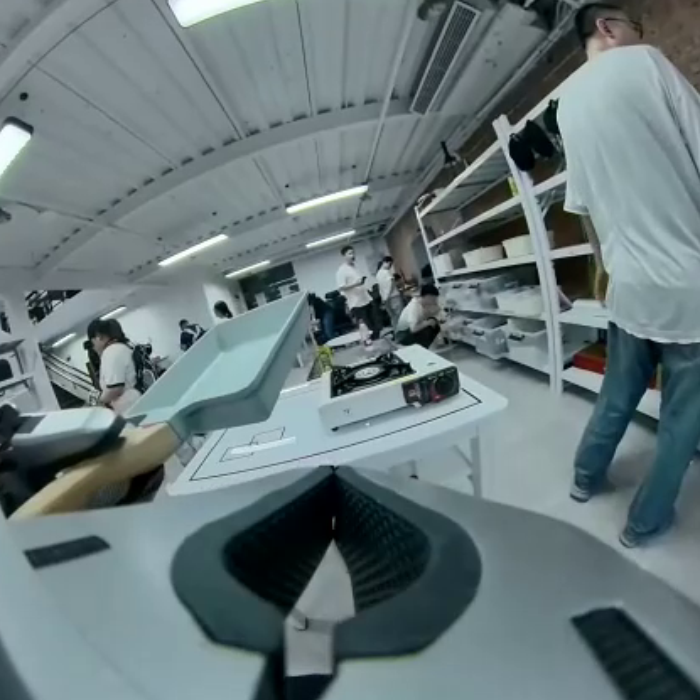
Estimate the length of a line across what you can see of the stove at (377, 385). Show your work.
Actual size ≈ 31.1 cm
Edges: (322, 401), (451, 366)
Size in pixels = sqrt((451 - 322)^2 + (401 - 366)^2) = 134 px
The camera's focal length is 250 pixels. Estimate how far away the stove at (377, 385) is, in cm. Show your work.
Distance = focal length * actual size / size in pixels = 250 * 31.1 / 134 = 58.0 cm
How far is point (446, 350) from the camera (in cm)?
327.5
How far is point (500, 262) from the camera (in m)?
1.839
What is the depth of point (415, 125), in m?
2.484
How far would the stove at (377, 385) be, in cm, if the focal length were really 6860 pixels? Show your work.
Distance = focal length * actual size / size in pixels = 6860 * 31.1 / 134 = 1592.1 cm
